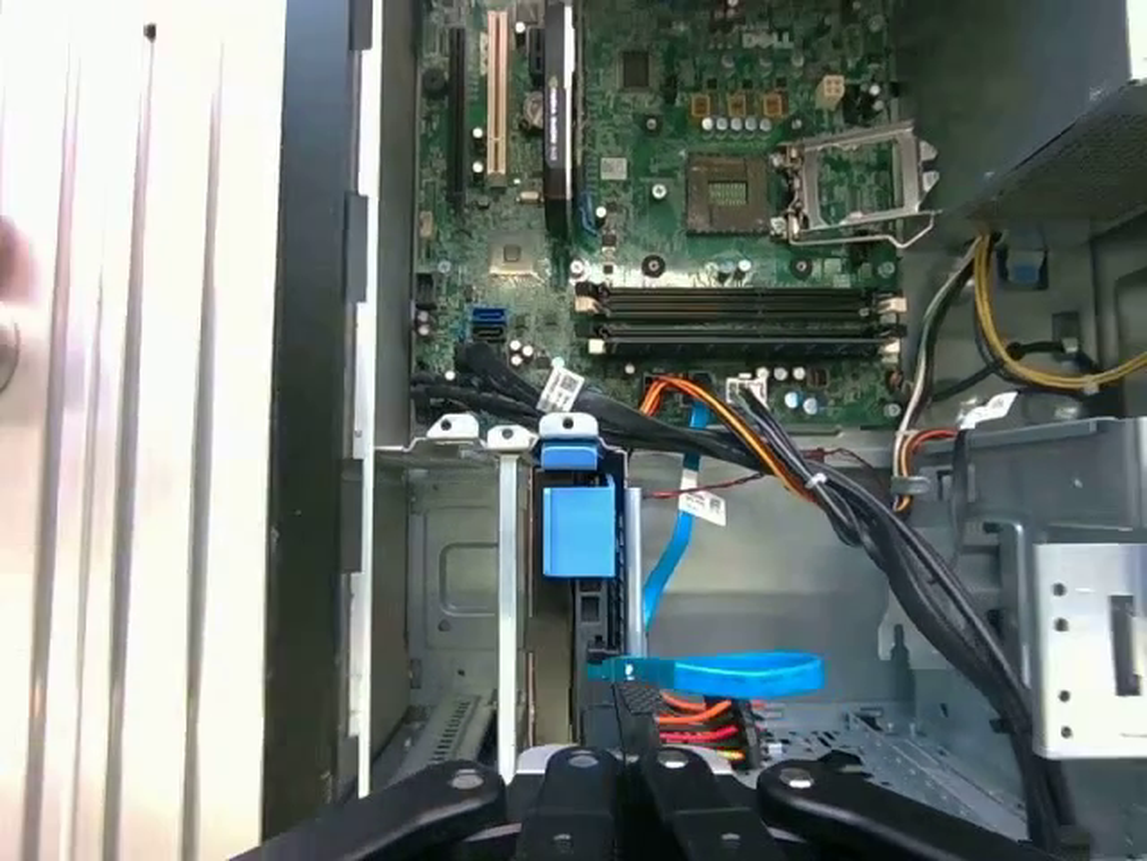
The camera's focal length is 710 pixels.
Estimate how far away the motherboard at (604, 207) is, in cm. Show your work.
Real span ≈ 23.7 cm
Opposite edges: (420, 203), (902, 216)
Span in the image = sqrt((902 - 420)^2 + (216 - 203)^2) = 482 px
Depth = focal length * real span / span in the image = 710 * 23.7 / 482 = 34.9 cm
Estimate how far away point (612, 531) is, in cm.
20.9
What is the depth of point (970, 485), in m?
0.29
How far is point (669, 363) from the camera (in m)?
0.35
